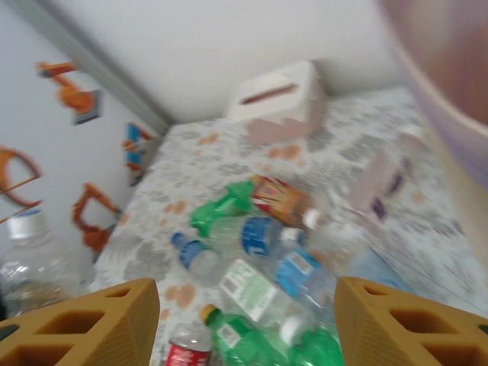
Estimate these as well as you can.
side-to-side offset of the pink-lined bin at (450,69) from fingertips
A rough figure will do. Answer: Right by 0.17 meters.
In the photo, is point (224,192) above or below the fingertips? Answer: Above.
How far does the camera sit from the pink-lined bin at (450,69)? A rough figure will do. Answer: 0.25 meters.
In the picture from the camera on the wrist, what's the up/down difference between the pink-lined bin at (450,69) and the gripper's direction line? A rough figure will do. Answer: Up by 0.05 meters.
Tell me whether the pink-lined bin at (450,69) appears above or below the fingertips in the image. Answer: Above.
